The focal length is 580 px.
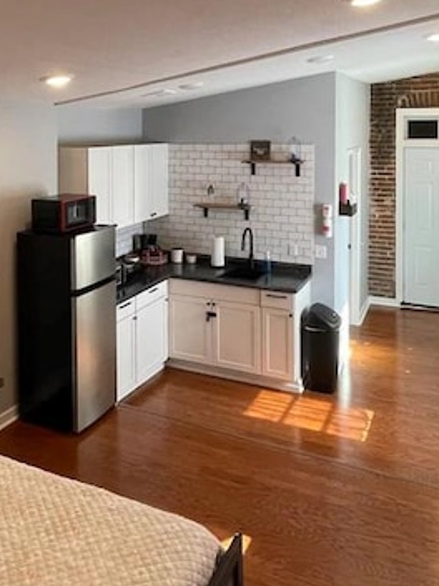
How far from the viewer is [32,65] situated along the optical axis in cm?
251

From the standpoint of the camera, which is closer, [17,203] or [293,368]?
[17,203]

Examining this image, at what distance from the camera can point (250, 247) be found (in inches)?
225

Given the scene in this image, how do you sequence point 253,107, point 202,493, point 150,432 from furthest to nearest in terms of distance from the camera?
point 253,107 > point 150,432 > point 202,493

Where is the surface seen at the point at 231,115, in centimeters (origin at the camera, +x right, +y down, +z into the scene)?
(12, -174, 541)

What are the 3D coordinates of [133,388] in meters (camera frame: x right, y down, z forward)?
(-0.75, 0.72, 5.12)

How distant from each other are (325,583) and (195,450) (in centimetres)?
125

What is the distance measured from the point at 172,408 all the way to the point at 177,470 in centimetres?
91

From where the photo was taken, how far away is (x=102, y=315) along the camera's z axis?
438cm

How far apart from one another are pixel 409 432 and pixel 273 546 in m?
1.66

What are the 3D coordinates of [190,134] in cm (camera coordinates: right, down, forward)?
(-30, -162, 563)

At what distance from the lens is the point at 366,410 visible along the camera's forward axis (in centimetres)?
497

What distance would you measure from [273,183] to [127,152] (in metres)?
1.43

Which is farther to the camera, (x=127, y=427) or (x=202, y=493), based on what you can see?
(x=127, y=427)

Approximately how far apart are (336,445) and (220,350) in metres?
1.35

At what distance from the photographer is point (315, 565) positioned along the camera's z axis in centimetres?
332

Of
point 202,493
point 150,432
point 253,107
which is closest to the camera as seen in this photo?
point 202,493

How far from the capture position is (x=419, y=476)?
410cm

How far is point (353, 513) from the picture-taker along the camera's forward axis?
3.70m

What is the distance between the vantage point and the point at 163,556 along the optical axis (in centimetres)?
241

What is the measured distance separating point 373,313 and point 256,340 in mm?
2391

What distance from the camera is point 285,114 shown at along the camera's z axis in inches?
206

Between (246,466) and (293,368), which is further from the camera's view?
(293,368)
